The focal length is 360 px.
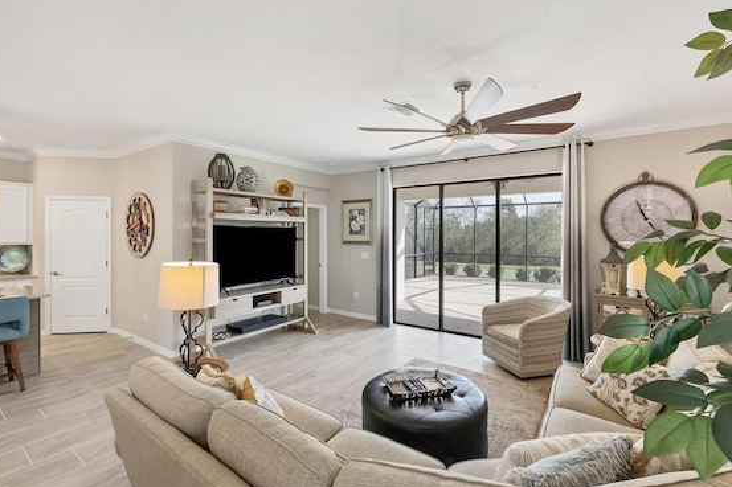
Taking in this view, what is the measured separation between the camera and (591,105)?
328 centimetres

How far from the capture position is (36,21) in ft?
6.73

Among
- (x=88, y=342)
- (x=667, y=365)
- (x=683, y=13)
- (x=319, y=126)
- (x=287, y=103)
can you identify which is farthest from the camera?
(x=88, y=342)

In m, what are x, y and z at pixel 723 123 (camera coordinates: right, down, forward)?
(3.56, -1.19, 3.52)

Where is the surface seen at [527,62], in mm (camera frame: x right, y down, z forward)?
(1124, -1257, 2472)

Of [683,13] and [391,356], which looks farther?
[391,356]

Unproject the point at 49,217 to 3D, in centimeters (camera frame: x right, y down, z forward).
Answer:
(-437, -36, 508)

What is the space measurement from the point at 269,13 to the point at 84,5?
0.95 metres

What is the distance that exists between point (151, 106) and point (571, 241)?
15.3ft

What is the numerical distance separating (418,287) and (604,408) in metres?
4.13

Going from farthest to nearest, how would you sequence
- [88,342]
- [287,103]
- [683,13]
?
[88,342] > [287,103] > [683,13]

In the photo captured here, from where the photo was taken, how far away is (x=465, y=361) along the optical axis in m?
4.17

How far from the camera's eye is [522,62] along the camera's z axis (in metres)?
2.48

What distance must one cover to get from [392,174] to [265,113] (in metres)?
2.68

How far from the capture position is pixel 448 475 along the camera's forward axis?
984mm

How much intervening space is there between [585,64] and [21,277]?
6.95m

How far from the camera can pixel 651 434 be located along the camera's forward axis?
40cm

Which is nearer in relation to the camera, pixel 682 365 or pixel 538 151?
pixel 682 365

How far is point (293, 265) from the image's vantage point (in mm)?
5505

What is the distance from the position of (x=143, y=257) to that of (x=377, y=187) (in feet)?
11.3

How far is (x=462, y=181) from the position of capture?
521 cm

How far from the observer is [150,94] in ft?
10.2

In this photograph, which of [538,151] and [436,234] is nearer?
[538,151]
